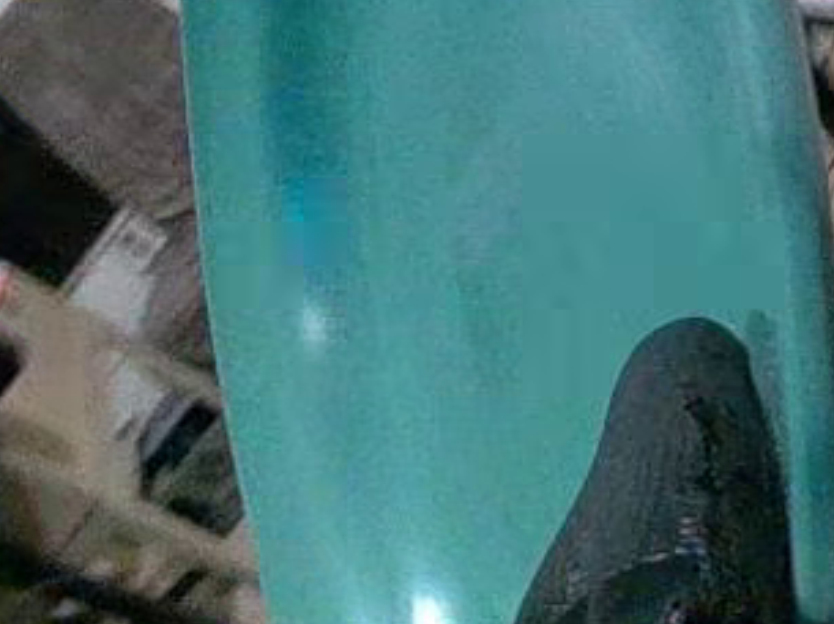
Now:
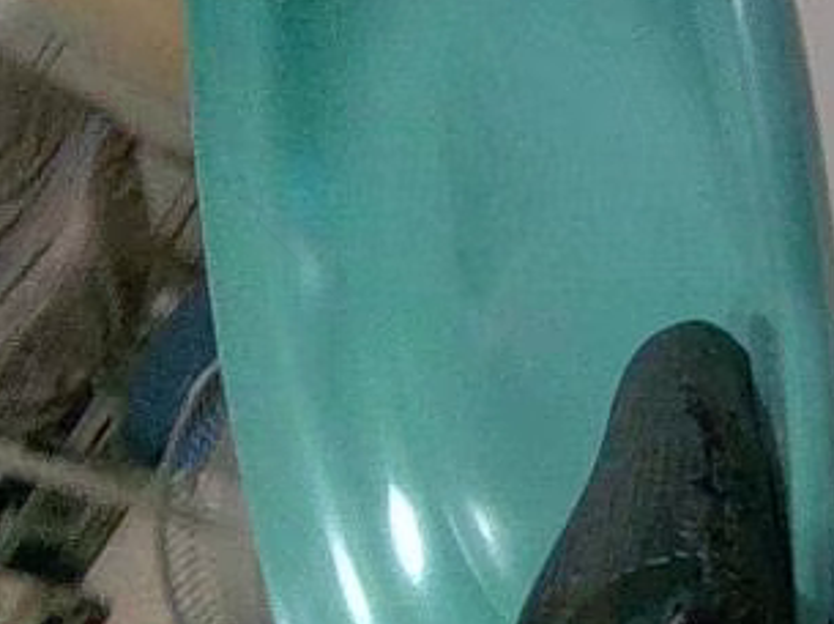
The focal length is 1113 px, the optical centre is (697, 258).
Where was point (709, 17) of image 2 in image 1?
on the gripper
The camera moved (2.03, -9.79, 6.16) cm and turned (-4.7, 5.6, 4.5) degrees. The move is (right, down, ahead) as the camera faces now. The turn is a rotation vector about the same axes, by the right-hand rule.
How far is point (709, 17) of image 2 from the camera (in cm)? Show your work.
Same point in image 1: it moves with the camera, so can't triangulate
Depth by eye ≈ 6.5 cm
